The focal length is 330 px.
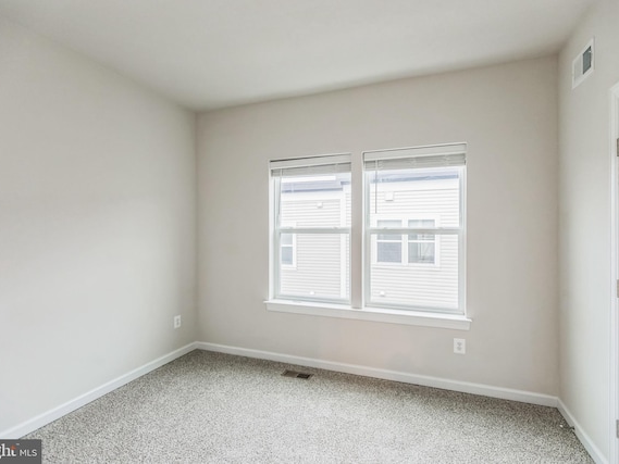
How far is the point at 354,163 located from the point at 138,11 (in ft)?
6.27

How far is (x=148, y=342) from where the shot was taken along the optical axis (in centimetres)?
314

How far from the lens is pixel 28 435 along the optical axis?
218cm

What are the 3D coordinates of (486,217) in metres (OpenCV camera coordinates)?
(1.41, -0.11, 2.61)

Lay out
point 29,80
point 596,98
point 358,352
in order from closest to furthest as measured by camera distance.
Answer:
point 596,98
point 29,80
point 358,352

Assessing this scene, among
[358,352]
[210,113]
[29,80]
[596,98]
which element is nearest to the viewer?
[596,98]

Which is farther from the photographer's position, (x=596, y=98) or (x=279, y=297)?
(x=279, y=297)

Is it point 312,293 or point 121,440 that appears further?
point 312,293

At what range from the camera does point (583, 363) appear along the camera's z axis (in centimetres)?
205

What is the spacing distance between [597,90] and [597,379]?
1.65m

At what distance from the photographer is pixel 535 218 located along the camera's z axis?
247cm

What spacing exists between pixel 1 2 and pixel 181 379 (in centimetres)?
290

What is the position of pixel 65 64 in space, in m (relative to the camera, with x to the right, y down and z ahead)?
(-1.77, -1.22, 2.43)

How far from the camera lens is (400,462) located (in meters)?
1.89

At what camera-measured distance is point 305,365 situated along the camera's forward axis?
323 centimetres

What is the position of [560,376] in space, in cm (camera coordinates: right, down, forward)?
(185, 106, 240)

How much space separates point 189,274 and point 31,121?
1.94 meters

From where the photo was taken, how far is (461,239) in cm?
277

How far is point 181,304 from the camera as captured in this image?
11.6ft

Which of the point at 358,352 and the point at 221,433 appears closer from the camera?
the point at 221,433

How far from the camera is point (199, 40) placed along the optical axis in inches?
91.3

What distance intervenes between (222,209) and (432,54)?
2438mm

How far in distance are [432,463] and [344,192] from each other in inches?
85.7
